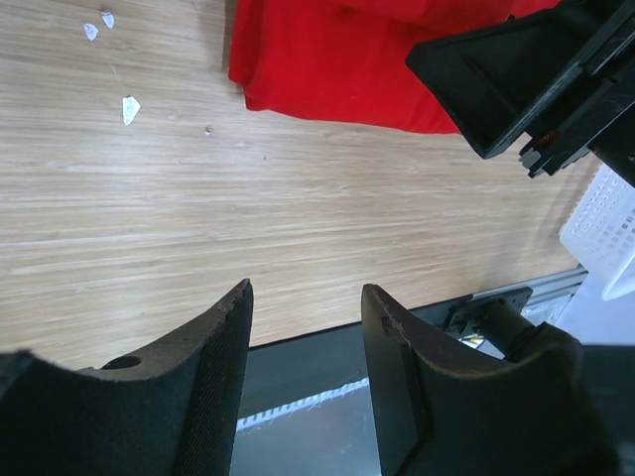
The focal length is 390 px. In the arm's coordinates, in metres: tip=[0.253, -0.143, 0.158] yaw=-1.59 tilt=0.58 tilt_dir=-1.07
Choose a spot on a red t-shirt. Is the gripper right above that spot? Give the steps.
Red t-shirt: at (338, 60)
Going straight down, the gripper lands at: (200, 156)
Offset right in the image: about 0.079 m
Offset up in the image: about 0.059 m
Image right, in the arm's axes = (cos(yaw), sin(yaw)) = (cos(-1.59), sin(-1.59)) = (-0.019, -1.000)
Image up, in the arm's axes = (-sin(yaw), cos(yaw)) = (1.000, -0.019)
Move = offset right * image right + offset up * image up = 0.079 * (-0.019, -1.000) + 0.059 * (1.000, -0.019) = (0.057, -0.080) m
Target = tip + move = (0.253, -0.143) + (0.057, -0.080) = (0.310, -0.223) m
Length of the move = sqrt(0.057^2 + (-0.080)^2) = 0.098 m
Lined up (within 0.02 m)? 0.098 >= 0.02, so no
